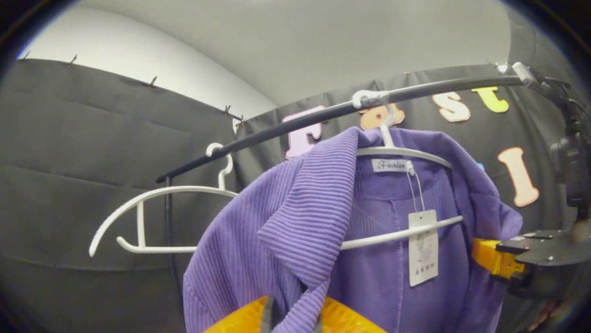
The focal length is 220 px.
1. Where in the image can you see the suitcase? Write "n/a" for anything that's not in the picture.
n/a
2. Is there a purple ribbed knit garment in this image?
Yes
